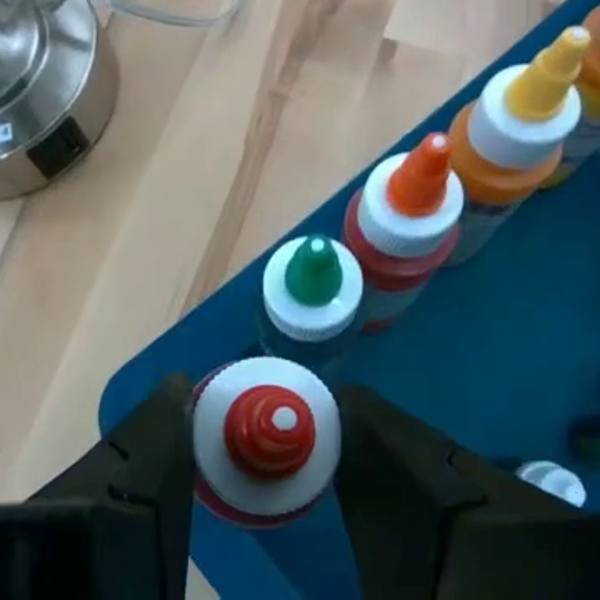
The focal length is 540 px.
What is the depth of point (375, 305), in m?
0.197
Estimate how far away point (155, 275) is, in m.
0.262
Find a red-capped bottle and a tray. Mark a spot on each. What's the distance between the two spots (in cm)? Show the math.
Red-capped bottle: at (264, 437), depth ≈ 8.9 cm
Tray: at (549, 317), depth ≈ 23.4 cm
Difference in the image plane ≈ 13.7 cm
Depth difference = 23.4 − 8.9 = 14.5 cm
Distance = √(difference in the image plane² + depth difference²) = √(13.7² + 14.5²) = 19.9 cm
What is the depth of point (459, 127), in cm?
17.1
